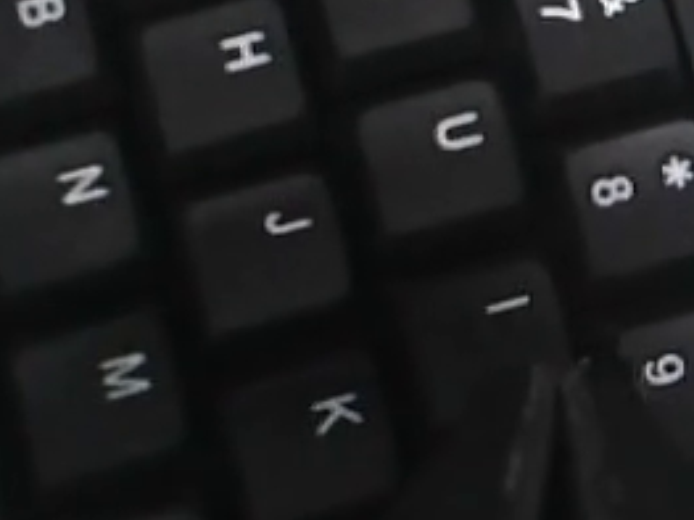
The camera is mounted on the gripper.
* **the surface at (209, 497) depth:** 0.134 m.
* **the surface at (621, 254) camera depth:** 0.128 m.
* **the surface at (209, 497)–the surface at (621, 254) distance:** 0.047 m.
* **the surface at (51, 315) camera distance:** 0.137 m.
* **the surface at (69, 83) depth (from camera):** 0.138 m.
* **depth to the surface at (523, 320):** 0.129 m.
